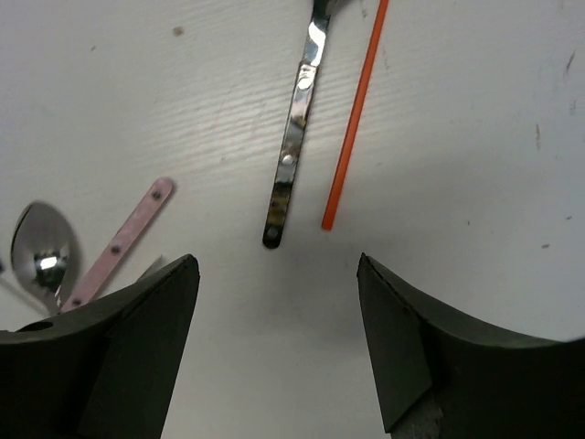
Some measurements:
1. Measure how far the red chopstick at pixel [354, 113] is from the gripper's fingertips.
about 12 centimeters
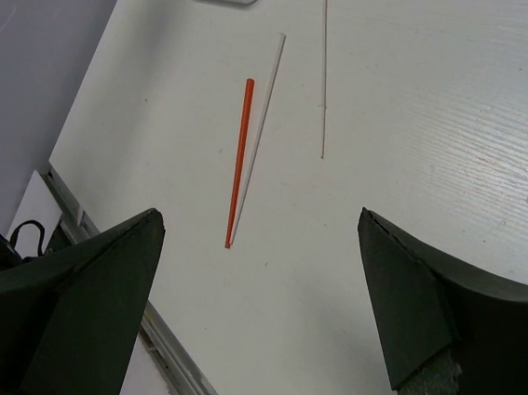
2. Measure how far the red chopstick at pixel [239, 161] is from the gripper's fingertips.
about 25 centimeters
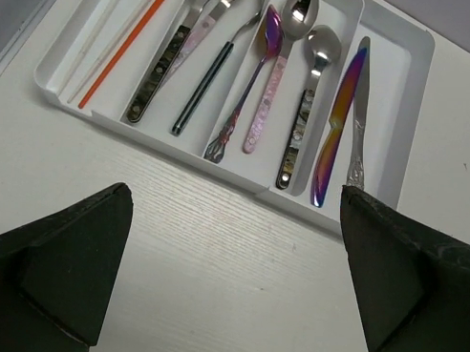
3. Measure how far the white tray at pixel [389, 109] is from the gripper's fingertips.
about 36 centimeters
